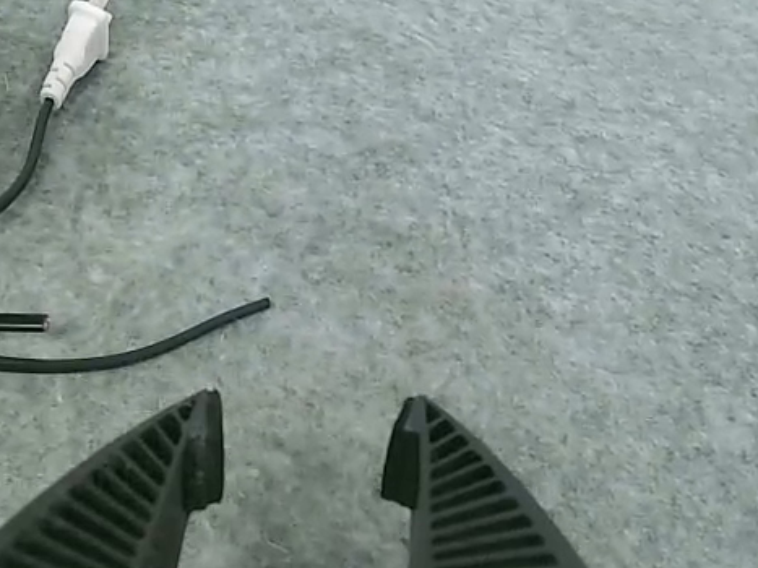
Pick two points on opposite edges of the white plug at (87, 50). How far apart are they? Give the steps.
Actual size ≈ 1.9 cm
Endpoints: (58, 41), (106, 57)
Size in the image = √((106 − 58)² + (57 − 41)²) = 51 px
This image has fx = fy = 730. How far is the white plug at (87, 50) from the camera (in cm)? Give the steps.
Depth = focal length × actual size ÷ size in the image = 730 × 1.9 ÷ 51 = 27.2 cm
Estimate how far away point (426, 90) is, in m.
0.296
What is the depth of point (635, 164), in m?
0.288
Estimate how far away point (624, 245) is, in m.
0.260
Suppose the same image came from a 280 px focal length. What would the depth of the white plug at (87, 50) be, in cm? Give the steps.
Depth = focal length × actual size ÷ size in the image = 280 × 1.9 ÷ 51 = 10.4 cm
